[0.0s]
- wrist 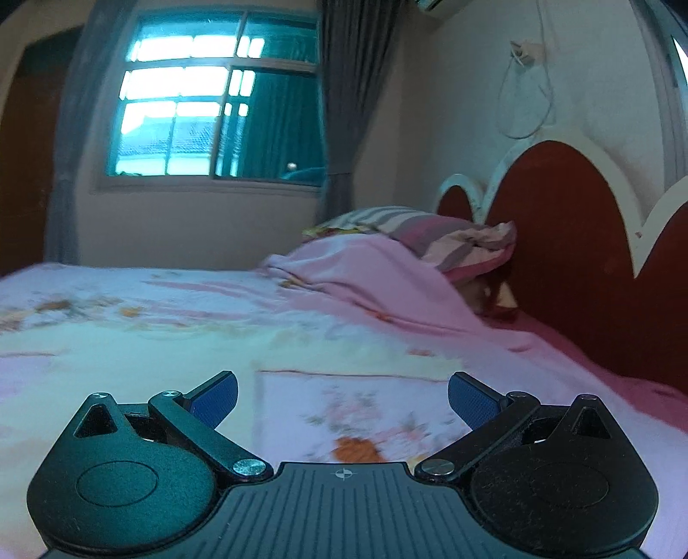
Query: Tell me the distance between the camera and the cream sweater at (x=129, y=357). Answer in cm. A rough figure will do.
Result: 44 centimeters.
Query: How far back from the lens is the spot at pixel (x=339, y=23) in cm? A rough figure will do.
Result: 165 centimeters.
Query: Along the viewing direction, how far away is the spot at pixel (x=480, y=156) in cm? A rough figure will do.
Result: 116 centimeters.
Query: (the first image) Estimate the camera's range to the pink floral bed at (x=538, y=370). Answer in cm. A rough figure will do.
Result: 56 centimeters.
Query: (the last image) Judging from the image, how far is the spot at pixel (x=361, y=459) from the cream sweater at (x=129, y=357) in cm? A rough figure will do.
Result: 41 centimeters.
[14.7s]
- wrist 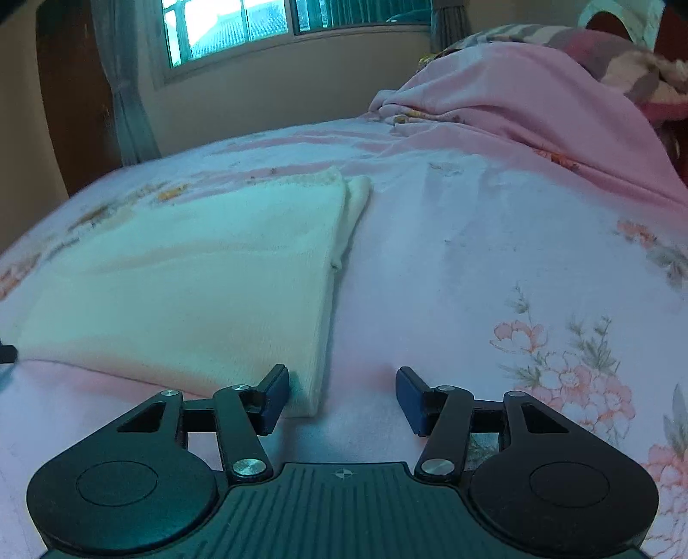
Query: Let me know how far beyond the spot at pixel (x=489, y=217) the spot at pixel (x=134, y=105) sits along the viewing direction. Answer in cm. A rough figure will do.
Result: 106 centimeters.
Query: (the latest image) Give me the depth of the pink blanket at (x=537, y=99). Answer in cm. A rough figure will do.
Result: 34 centimeters.
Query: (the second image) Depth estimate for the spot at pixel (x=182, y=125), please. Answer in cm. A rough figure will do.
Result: 147 centimeters.
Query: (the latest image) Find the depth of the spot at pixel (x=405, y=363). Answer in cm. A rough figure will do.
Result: 15 centimeters.
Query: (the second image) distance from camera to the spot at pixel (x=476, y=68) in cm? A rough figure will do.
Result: 39 centimeters.
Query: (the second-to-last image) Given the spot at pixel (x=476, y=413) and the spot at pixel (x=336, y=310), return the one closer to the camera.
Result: The spot at pixel (x=476, y=413).
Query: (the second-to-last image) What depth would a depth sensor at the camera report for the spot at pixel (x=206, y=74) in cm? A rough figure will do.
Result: 164 centimeters.
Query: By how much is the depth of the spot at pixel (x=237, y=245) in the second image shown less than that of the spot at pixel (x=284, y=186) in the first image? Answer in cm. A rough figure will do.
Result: 163 centimeters.
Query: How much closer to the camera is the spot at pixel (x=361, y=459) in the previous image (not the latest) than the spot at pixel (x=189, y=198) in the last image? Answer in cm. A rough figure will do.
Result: 12 centimeters.
